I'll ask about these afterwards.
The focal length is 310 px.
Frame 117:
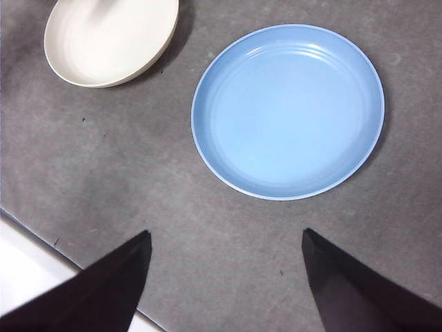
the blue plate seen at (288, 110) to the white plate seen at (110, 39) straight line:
0.271 m
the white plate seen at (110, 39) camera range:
0.434 m
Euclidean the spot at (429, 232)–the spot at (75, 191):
0.388 m
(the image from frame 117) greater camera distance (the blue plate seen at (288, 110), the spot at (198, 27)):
the spot at (198, 27)
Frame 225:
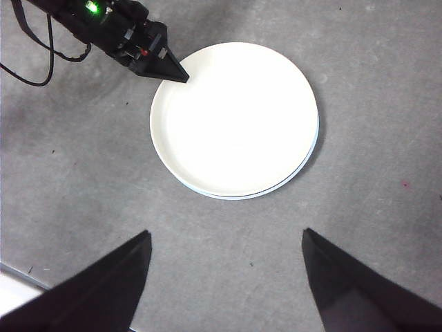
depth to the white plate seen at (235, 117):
0.414 m
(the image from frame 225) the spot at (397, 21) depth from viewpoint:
0.438 m
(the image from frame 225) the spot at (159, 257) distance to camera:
0.359 m
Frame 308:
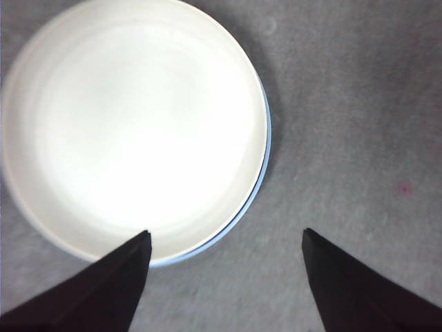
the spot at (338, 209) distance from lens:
0.248 m
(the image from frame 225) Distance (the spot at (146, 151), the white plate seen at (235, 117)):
0.127 m
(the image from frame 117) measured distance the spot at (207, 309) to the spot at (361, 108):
0.260 m
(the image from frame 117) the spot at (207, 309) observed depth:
0.314 m
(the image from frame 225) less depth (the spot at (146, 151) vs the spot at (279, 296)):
the spot at (279, 296)
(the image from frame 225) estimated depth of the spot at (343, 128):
0.389 m
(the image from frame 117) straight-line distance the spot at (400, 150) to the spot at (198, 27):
0.288 m
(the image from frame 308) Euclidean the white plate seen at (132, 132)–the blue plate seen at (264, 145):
0.115 m
